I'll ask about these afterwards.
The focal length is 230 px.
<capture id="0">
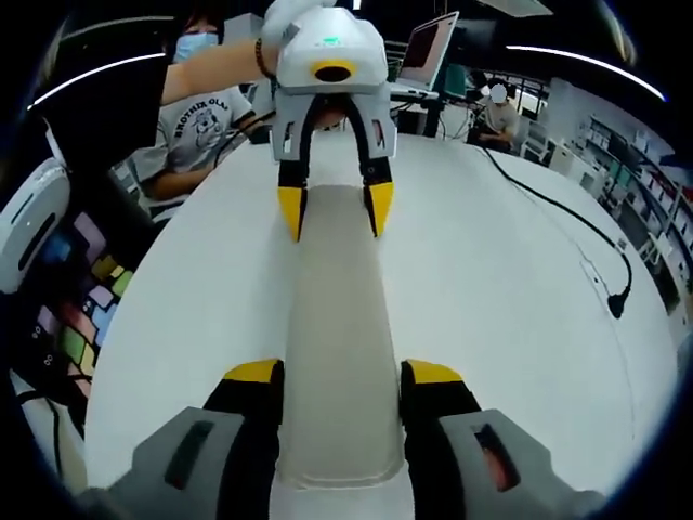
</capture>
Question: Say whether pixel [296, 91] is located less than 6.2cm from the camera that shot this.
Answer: nope

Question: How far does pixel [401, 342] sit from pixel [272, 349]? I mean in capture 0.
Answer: 8.5cm

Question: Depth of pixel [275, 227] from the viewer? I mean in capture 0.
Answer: 22.4cm

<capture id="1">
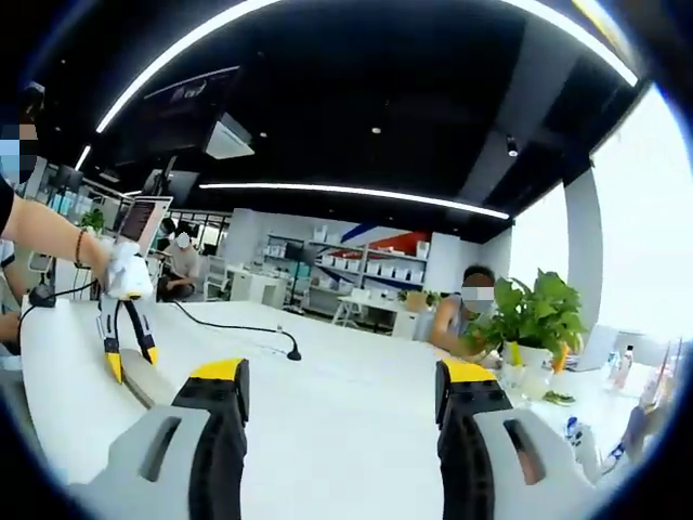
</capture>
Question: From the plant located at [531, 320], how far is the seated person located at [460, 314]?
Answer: 81.1cm

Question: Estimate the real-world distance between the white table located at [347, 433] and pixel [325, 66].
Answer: 246.0cm

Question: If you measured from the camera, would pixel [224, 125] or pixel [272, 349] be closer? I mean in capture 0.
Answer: pixel [272, 349]

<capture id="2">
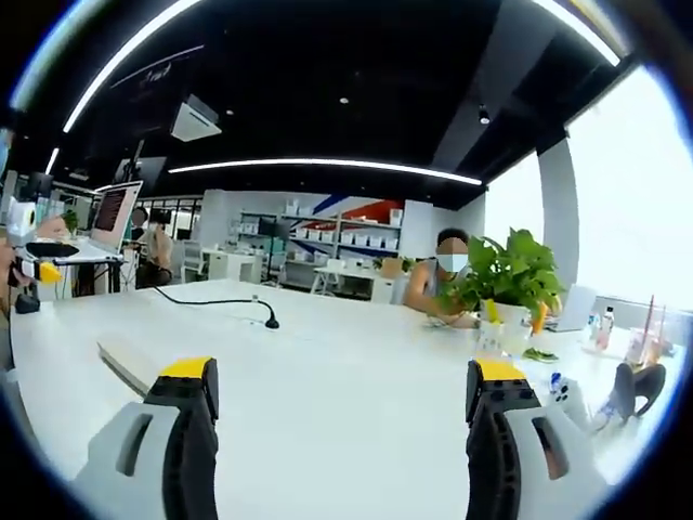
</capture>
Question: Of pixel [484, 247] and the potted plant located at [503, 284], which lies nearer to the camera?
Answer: the potted plant located at [503, 284]

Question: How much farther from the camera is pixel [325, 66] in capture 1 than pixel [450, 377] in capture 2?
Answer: 120.9cm

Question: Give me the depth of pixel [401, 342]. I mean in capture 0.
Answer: 14.1cm

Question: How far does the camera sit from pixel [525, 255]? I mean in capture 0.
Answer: 20.2cm

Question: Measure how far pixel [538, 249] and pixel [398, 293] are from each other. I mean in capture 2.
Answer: 223.6cm

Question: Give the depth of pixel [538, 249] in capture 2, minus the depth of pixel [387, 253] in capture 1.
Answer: -473.5cm

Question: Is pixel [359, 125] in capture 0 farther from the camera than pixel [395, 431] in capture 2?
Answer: nope

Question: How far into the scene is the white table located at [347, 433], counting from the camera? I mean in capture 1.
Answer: 26.7cm

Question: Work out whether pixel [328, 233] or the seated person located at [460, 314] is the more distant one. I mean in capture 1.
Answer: pixel [328, 233]

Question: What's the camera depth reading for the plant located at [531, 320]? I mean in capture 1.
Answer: 46.3cm

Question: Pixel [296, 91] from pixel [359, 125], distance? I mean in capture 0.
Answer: 6.1cm

